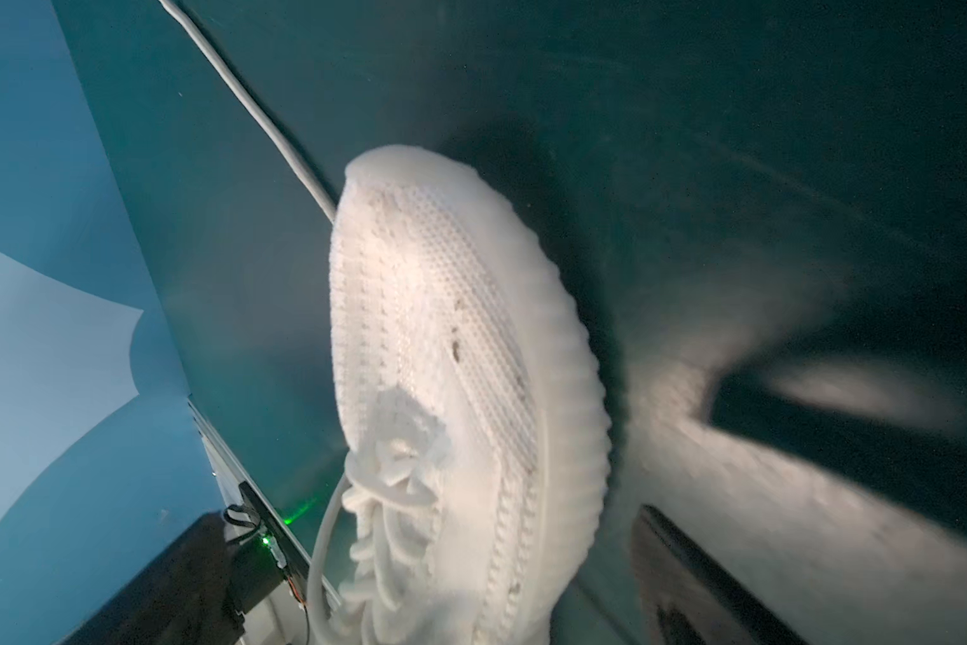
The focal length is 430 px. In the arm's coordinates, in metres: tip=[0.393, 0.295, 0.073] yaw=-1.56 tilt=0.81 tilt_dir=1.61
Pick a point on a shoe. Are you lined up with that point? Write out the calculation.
Shoe: at (440, 307)
Spot straight below the gripper: (490, 462)
Offset right in the image ≈ -0.019 m
Offset up in the image ≈ 0.036 m
Image right, in the arm's axes = (cos(yaw), sin(yaw)) = (cos(-1.56), sin(-1.56)) = (0.011, -1.000)
Image up, in the arm's axes = (-sin(yaw), cos(yaw)) = (1.000, 0.011)
Move = offset right × image right + offset up × image up = -0.019 × (0.011, -1.000) + 0.036 × (1.000, 0.011) = (0.036, 0.019) m
Target = tip + move = (0.393, 0.295) + (0.036, 0.019) = (0.429, 0.314) m
Length of the move = √(0.036² + 0.019²) = 0.041 m
Lined up (within 0.02 m)? 0.041 ≥ 0.02, so no
